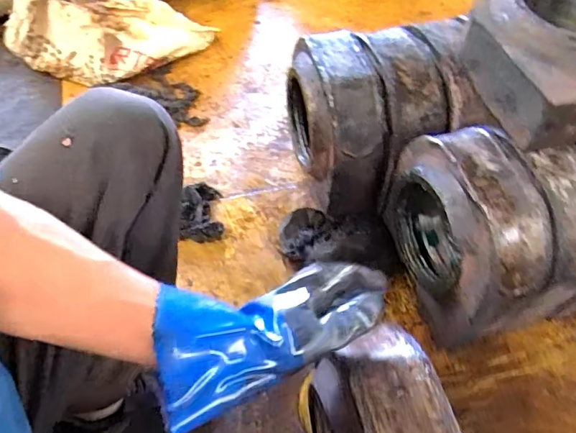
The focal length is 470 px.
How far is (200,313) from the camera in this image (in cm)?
38.4

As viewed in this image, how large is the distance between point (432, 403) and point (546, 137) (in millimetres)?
421

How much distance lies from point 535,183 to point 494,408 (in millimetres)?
372

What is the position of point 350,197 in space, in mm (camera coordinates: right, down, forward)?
(118, -36, 887)

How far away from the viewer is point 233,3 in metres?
1.423

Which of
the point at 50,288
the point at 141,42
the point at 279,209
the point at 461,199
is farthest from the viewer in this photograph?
the point at 141,42

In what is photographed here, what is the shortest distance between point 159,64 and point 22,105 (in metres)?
0.358

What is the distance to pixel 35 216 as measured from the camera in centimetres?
36.5

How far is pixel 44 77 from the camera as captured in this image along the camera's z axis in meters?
1.209

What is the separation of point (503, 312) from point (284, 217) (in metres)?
0.441

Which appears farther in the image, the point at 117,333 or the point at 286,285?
the point at 286,285

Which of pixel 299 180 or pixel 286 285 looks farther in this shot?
pixel 299 180

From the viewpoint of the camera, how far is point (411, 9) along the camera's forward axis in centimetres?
148.7

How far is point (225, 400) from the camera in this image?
37.9 centimetres

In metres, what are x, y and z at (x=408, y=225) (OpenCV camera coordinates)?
(0.209, 0.016, 0.816)

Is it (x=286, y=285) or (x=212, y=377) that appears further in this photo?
(x=286, y=285)

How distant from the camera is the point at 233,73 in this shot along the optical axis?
125.7cm

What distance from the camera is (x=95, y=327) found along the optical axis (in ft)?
1.188

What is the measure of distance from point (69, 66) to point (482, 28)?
968 millimetres

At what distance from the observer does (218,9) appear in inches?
55.21

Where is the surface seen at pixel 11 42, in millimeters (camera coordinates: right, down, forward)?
(-708, -447, 1202)

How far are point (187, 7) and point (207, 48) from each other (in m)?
0.249

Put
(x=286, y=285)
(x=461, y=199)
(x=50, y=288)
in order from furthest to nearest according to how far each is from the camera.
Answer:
(x=461, y=199) → (x=286, y=285) → (x=50, y=288)
